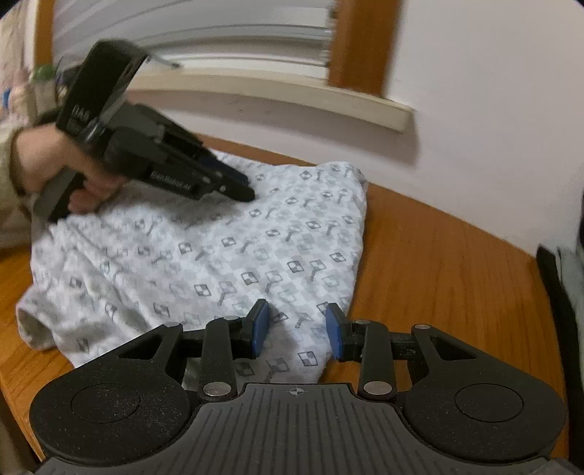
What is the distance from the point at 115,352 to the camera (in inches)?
2.74

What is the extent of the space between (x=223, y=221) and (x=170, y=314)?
0.340ft

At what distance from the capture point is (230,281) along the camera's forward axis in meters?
0.18

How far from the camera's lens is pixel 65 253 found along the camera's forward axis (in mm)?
169

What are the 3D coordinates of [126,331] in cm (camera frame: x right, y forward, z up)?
(-9.8, 12.8, -4.7)

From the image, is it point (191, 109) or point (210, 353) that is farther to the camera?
point (191, 109)

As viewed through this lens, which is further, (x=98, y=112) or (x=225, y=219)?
(x=225, y=219)

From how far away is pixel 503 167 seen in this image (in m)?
0.26

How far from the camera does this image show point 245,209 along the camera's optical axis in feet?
0.78

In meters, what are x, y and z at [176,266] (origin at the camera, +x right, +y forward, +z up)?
(-0.090, 0.188, -0.014)

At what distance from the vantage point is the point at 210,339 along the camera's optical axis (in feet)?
0.28

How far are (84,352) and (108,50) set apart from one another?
0.19 metres

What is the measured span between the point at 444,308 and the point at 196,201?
23.8cm

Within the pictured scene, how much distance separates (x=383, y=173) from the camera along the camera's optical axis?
0.34 m

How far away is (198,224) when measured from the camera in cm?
21.8

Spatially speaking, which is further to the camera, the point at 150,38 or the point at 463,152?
the point at 150,38

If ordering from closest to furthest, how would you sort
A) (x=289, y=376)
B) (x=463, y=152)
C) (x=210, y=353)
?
(x=210, y=353) < (x=289, y=376) < (x=463, y=152)

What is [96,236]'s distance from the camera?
0.633 ft

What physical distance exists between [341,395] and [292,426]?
1.6 centimetres

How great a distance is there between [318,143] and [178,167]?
0.758 ft

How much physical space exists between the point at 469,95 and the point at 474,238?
0.17 m

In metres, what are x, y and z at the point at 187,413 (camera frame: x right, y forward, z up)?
(-0.025, 0.050, -0.037)

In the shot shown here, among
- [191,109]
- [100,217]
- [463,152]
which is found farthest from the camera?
[191,109]
